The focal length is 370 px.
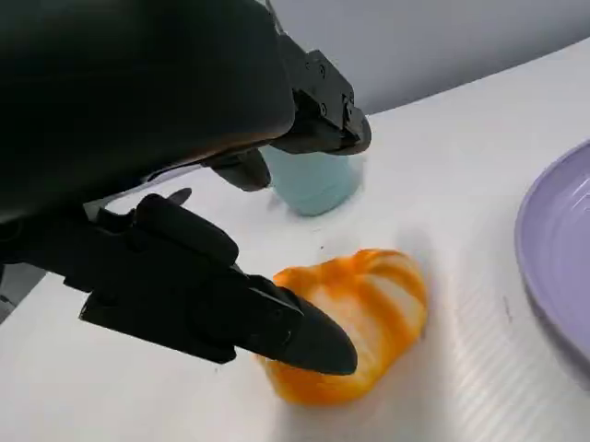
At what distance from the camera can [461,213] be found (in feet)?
0.828

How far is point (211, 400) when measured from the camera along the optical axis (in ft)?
0.760

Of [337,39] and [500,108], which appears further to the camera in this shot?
[337,39]

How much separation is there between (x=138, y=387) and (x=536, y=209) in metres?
0.293

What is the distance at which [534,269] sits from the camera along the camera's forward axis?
6.94 inches

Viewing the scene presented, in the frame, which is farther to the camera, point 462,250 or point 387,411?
point 462,250

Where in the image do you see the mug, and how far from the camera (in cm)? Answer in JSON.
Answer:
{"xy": [313, 180], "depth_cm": 29.9}

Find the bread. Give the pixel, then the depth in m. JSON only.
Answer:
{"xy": [355, 318], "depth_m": 0.177}

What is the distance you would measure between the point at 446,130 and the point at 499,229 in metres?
0.142

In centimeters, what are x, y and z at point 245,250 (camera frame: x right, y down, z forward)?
(-5.0, 2.7, 33.9)

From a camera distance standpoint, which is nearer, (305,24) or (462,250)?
(462,250)

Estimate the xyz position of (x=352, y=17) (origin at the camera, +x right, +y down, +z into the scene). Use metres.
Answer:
(0.056, -0.220, 0.386)

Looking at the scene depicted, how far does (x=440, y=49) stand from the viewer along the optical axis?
0.392 metres

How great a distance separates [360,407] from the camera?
0.185 meters

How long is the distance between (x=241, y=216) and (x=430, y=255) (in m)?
0.215

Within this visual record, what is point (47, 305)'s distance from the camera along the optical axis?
17.91 inches

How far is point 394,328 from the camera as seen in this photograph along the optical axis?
178 mm

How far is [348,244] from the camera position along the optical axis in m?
0.281

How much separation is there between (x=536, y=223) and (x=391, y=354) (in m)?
0.105
